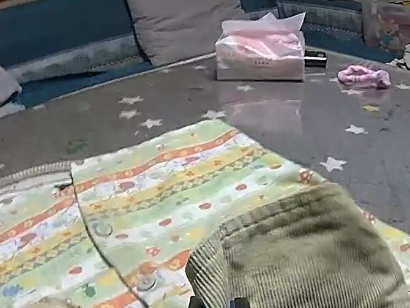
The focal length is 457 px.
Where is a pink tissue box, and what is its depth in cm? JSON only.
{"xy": [260, 57], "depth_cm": 58.4}
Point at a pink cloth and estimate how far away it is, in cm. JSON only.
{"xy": [366, 76], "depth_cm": 57.3}
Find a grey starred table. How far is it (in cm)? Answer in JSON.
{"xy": [399, 159], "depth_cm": 39.9}
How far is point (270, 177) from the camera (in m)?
0.361
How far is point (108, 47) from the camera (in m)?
1.897
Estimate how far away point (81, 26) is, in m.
1.806
